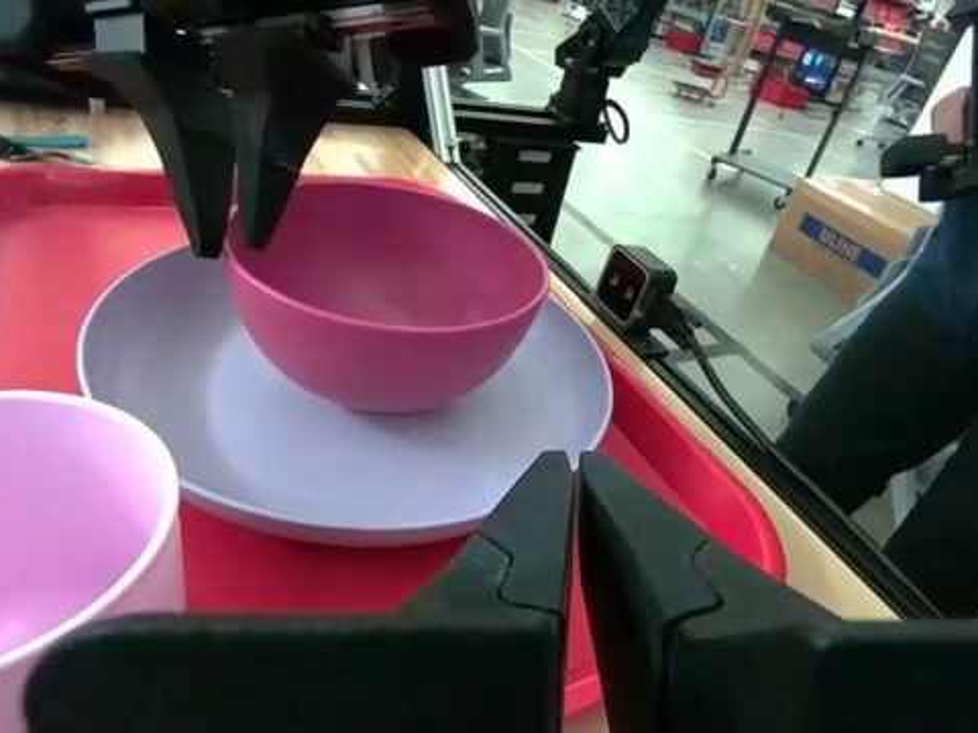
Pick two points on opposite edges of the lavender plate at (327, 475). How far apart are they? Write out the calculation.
Actual size ≈ 22.3 cm
Opposite edges: (81, 372), (595, 443)
Size in pixels = √((595 - 81)² + (443 - 372)²) = 519 px
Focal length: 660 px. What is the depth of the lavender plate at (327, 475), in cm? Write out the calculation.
Depth = focal length · actual size / size in pixels = 660 · 22.3 / 519 = 28.4 cm
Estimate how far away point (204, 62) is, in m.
0.27
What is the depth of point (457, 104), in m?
0.82
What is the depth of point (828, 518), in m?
0.35
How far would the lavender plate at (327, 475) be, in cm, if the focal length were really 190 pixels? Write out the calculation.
Depth = focal length · actual size / size in pixels = 190 · 22.3 / 519 = 8.2 cm
